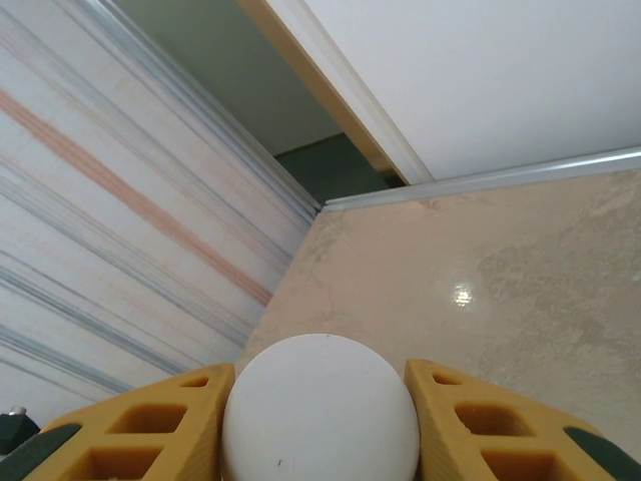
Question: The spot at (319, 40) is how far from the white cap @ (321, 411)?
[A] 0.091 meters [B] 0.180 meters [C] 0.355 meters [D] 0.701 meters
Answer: D

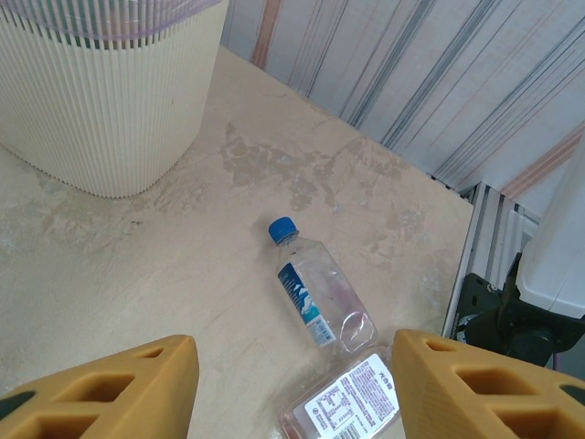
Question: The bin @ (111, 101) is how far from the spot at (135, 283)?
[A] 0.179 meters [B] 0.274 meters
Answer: A

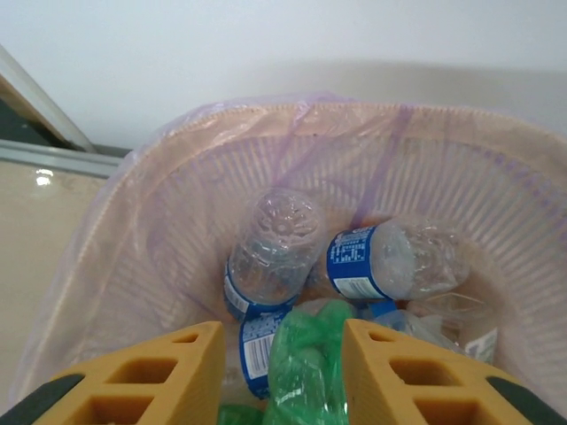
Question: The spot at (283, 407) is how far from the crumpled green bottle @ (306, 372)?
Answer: 0.020 meters

